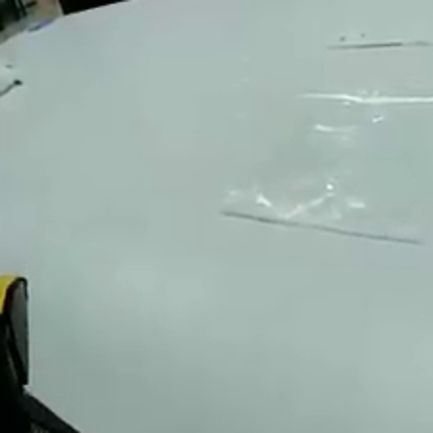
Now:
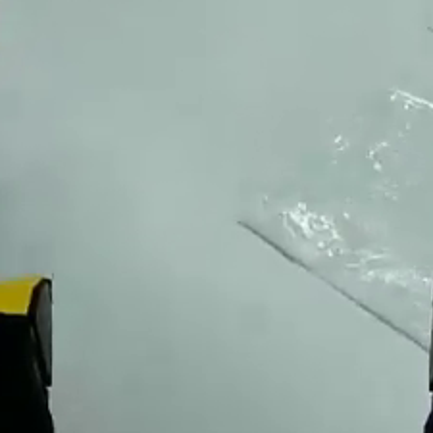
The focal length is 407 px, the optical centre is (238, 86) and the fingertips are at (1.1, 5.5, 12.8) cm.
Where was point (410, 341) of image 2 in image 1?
[388, 241]
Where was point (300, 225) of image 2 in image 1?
[270, 200]
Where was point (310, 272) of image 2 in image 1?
[289, 225]
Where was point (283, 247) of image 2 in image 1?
[263, 216]
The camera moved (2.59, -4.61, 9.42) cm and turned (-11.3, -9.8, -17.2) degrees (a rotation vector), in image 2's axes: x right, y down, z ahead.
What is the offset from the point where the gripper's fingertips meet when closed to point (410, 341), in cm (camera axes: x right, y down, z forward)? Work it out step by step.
In image 1: (388, 241)
Lens distortion: too large to triangulate
Depth ≈ 17.6 cm
Right of the camera ≈ 9.4 cm
Down from the camera ≈ 14.0 cm
Offset = (right, down, depth) - fingertips = (9.4, 14.0, 17.6) - (1.1, 5.5, 12.8) = (8.3, 8.5, 4.8) cm
Between the fingers? no
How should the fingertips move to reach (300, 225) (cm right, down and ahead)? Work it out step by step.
In image 1: (270, 200)
Lens distortion: small
Without the rotation = (270, 200) rotated by (11.3, 9.8, 17.2) degrees = (315, 134)
Parallax in y = 134 - 225 = -91 px
Pixels from centre = 134 - 86 = 48 px
Depth = (focal length * move down - pixels from centre * move ahead) / parallax = (407 * (-4.61) - 48 * 9.42) / (-91) = (-1876.27 - 452.16) / (-91) = -2328.43 / (-91) = 25.6 cm
Right of the camera ≈ 4.1 cm
Down from the camera ≈ 9.2 cm
Offset = (right, down, depth) - fingertips = (4.1, 9.2, 25.6) - (1.1, 5.5, 12.8) = (3.0, 3.7, 12.8) cm
Between the fingers? no
